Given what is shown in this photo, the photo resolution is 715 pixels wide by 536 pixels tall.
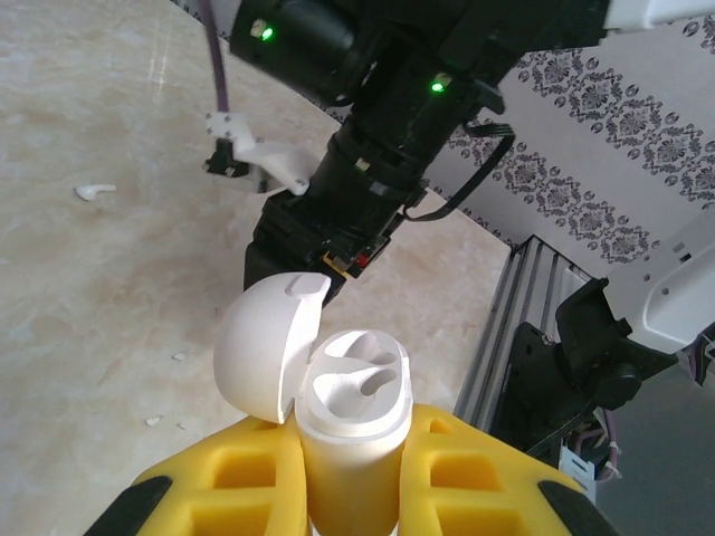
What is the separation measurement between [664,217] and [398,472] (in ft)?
2.252

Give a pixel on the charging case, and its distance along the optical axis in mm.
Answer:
(349, 447), 69 mm

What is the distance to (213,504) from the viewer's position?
5.7 centimetres

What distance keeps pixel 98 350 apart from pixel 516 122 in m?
0.584

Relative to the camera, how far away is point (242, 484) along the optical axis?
0.070 m

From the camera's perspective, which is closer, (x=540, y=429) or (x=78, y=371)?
(x=78, y=371)

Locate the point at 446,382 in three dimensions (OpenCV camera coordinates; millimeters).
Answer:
(94, 108, 427)

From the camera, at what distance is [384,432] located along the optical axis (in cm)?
7.1

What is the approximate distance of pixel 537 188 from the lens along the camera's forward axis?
0.656 m

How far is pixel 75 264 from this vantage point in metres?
0.340

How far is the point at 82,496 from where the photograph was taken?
253mm

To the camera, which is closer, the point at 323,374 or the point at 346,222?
the point at 323,374

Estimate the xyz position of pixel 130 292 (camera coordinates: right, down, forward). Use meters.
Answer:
(-0.174, 0.016, 0.346)

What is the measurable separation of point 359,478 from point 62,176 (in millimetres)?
422

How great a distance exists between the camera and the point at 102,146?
0.428 metres

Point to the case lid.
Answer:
(268, 348)

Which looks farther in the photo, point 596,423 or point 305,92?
point 596,423

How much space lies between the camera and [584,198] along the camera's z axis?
0.633 metres

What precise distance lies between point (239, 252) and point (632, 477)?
0.464m
